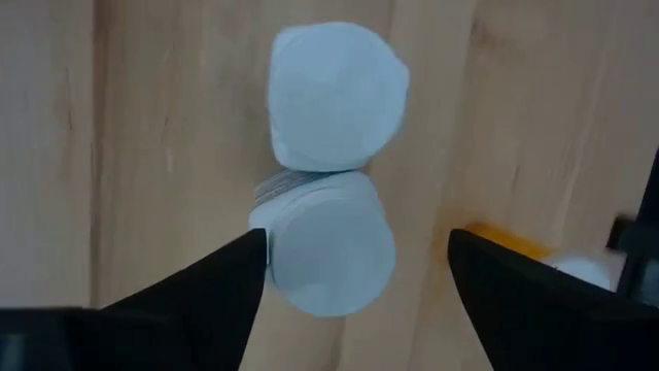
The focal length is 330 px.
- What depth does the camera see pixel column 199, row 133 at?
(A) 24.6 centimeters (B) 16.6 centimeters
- B
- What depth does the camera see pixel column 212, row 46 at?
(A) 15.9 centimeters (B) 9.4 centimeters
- A
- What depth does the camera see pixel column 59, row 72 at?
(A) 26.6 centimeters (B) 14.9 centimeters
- B
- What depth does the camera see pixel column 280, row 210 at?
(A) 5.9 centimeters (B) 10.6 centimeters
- B
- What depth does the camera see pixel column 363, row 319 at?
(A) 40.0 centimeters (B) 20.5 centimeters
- B
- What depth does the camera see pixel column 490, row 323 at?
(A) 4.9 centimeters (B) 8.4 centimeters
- B
